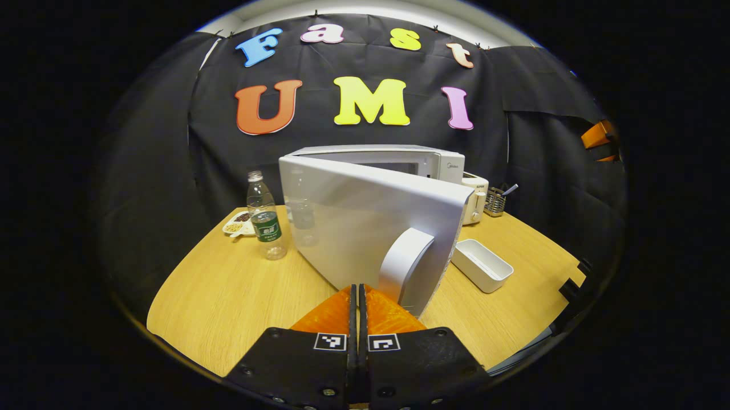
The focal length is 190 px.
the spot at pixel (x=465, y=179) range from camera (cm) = 49.0
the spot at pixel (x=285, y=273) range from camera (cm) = 33.7
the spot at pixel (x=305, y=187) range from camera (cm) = 25.2
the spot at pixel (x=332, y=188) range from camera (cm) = 19.9
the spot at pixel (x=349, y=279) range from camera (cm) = 23.2
